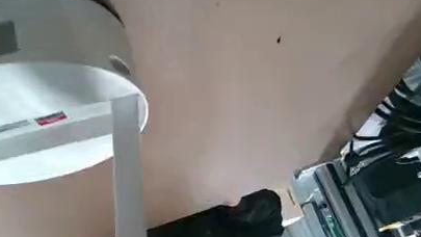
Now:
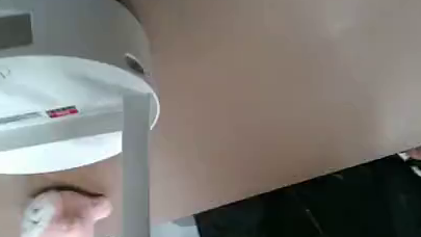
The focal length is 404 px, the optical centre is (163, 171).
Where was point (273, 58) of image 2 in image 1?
[105, 170]
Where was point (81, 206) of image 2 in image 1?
out of view
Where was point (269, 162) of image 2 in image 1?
[105, 225]
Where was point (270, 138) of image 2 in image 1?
[105, 211]
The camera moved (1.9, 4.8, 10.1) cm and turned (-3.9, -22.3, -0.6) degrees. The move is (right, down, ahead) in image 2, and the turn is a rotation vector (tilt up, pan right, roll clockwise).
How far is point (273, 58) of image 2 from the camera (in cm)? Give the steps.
In image 1: (105, 170)
Lens distortion: small
Corrected for the turn = (105, 170) rotated by (3.9, 22.3, 0.6) degrees = (265, 142)
Parallax in y = 142 - 58 = 84 px
Pixels from centre = 142 - 171 = -29 px
Depth = (focal length * move down - pixels from centre * move ahead) / parallax = (404 * 4.8 - (-29) * 10.1) / 84 = (1939.2 - (-292.9)) / 84 = 2232.1 / 84 = 26.6 cm
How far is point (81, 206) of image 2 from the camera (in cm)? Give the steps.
In image 1: out of view, so can't triangulate
Estimated depth: about 40.6 cm
